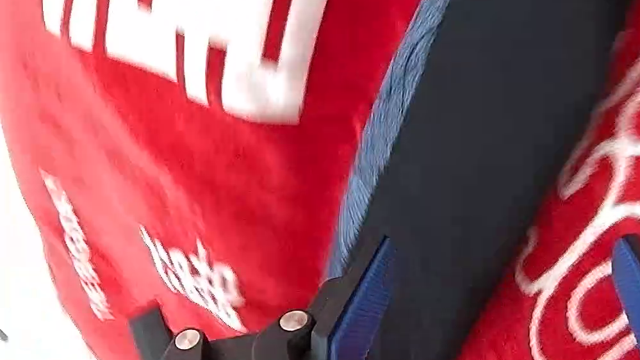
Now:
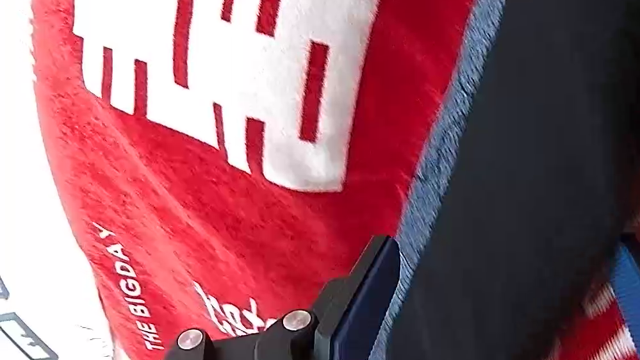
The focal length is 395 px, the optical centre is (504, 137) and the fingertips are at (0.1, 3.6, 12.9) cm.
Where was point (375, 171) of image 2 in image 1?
[334, 100]
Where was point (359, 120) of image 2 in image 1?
[321, 47]
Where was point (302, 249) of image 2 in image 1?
[254, 184]
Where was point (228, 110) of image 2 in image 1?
[190, 39]
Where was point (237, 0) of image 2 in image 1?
out of view
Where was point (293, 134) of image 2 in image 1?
[254, 61]
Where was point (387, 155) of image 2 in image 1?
[349, 83]
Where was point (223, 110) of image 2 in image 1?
[185, 40]
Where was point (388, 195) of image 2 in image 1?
[347, 126]
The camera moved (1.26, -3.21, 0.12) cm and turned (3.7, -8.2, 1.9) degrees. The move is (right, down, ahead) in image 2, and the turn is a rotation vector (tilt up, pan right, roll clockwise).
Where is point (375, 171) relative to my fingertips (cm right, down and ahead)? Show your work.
In image 1: (334, 100)
Lens distortion: too large to triangulate
Depth: about 29.6 cm
Right of the camera: about -10.1 cm
Down from the camera: about 2.7 cm
From the fingertips = (right, down, depth) - fingertips = (-10.1, 2.7, 29.6) - (0.1, 3.6, 12.9) = (-10.2, -0.9, 16.7) cm
Between the fingers? no
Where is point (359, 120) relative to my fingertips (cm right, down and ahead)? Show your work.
In image 1: (321, 47)
Lens distortion: too large to triangulate
Depth: about 27.6 cm
Right of the camera: about -10.7 cm
Down from the camera: about -1.3 cm
From the fingertips = (right, down, depth) - fingertips = (-10.7, -1.3, 27.6) - (0.1, 3.6, 12.9) = (-10.8, -4.9, 14.7) cm
Between the fingers? no
